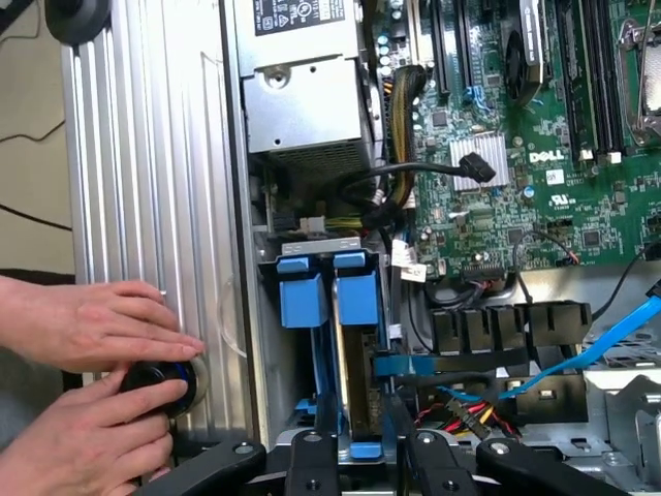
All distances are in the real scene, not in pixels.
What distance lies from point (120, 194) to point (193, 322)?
6.25 inches

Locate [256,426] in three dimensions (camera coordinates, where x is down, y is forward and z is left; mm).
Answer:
(93, 218, 39)

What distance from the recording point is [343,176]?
0.297 meters

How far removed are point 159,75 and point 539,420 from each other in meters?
0.459

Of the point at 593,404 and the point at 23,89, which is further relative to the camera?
the point at 23,89

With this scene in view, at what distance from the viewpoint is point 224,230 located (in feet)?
1.344

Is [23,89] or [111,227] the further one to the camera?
[23,89]

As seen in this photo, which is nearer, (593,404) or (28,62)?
(593,404)

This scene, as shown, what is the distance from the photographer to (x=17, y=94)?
4.826 ft

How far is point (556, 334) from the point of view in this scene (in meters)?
0.264

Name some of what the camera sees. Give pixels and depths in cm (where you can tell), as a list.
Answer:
- blue-framed disk (354, 340): 22.9 cm
- light blue data cable (599, 346)
- ribbed case wall (154, 208): 42.4 cm
- black knob (154, 381): 35.7 cm

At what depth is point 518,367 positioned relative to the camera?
10.05 inches

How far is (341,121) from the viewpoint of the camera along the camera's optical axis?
0.217 m

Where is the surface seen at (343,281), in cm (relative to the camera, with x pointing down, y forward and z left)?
(1.6, 22.5, -0.8)

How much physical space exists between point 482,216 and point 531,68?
0.387 feet

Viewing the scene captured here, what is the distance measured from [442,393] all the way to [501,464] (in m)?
0.154

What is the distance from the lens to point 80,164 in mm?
436

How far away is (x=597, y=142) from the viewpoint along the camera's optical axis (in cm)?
31.3
